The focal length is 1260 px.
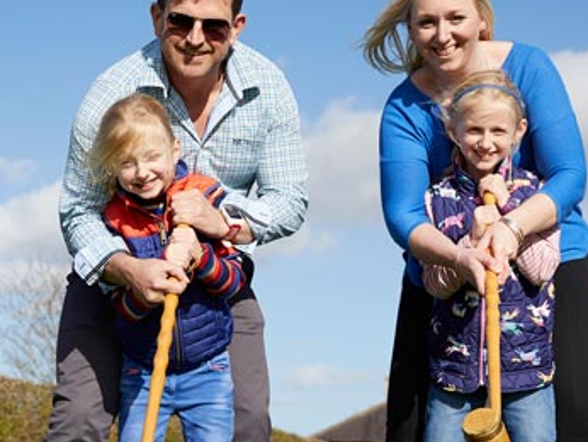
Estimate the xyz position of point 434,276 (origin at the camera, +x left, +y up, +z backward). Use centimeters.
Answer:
(-46, -18, -408)

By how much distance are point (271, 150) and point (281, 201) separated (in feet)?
0.64

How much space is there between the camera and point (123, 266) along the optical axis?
3.90 m

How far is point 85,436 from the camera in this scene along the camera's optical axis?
163 inches

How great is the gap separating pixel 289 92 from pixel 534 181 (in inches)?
35.8

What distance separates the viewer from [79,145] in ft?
13.8

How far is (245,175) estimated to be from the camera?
445 centimetres

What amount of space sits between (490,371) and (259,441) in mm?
950

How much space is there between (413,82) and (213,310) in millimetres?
1092

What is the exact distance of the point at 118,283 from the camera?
3.98 m

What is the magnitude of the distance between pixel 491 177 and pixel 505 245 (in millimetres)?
384

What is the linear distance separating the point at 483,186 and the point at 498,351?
1.85 ft

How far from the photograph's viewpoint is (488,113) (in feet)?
13.3

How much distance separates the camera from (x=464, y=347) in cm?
407

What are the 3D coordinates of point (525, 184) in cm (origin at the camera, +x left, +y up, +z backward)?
(-77, 12, -420)

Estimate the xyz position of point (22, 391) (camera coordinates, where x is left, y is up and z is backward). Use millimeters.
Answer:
(2840, -1789, -13133)

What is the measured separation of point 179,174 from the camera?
13.9 ft

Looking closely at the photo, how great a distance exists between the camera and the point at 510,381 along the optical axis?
4.05 meters
